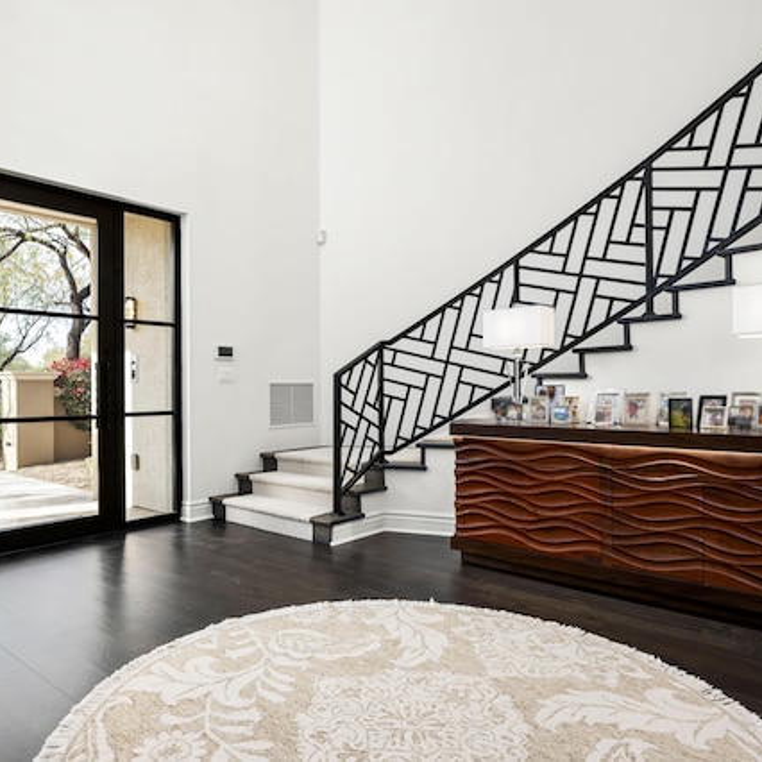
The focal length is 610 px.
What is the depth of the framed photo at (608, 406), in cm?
362.1
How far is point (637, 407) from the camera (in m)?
3.562
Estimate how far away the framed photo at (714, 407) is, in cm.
323.0
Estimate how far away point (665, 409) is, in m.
3.446
